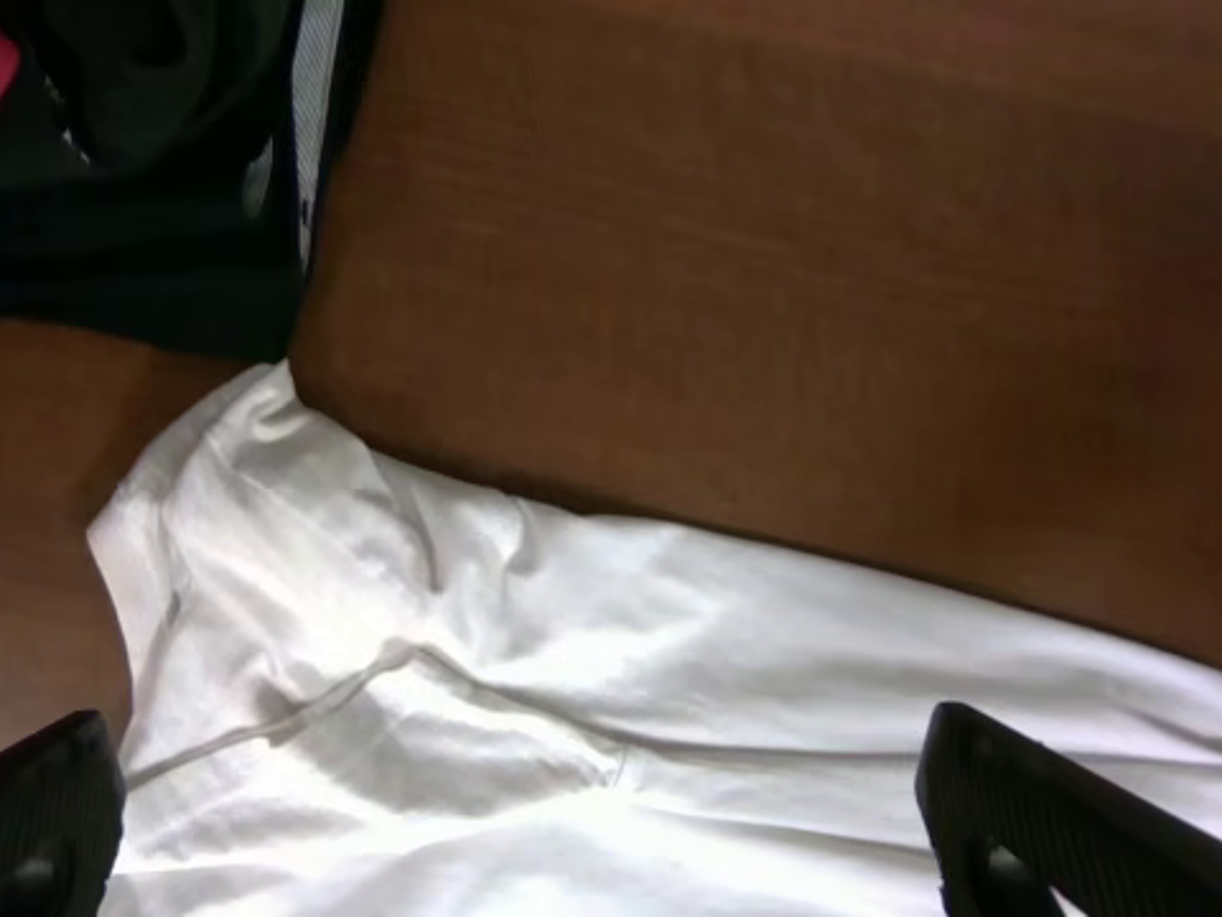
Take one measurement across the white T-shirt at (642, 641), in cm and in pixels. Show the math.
Real span ≈ 42.0 cm
Edge pixels: (128, 641), (1131, 641)
Span in pixels = 1131 − 128 = 1003 px
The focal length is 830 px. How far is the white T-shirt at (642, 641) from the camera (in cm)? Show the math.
Distance = focal length × real span ÷ span in pixels = 830 × 42.0 ÷ 1003 = 34.8 cm
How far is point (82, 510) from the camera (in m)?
0.320
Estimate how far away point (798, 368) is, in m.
0.349
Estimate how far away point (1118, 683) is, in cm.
35.7
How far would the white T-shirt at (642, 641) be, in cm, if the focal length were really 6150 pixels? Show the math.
Distance = focal length × real span ÷ span in pixels = 6150 × 42.0 ÷ 1003 = 257.5 cm
